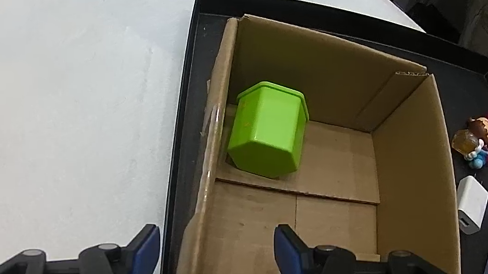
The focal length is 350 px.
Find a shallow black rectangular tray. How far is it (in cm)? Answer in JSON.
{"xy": [472, 86], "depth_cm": 35.7}
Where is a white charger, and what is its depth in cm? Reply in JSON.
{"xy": [472, 197], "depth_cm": 26.7}
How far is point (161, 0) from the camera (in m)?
0.347
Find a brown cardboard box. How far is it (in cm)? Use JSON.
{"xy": [372, 188], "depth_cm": 26.5}
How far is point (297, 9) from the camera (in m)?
0.329
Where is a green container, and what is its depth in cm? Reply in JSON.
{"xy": [272, 115], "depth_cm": 22.7}
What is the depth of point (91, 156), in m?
0.256
